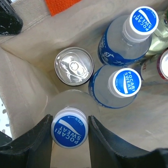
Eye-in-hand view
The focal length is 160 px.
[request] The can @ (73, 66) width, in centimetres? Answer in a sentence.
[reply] The can @ (73, 66) has a width of 5.4 cm.
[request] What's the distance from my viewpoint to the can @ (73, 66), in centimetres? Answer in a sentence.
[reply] In camera coordinates, the can @ (73, 66) has a depth of 22.1 cm.
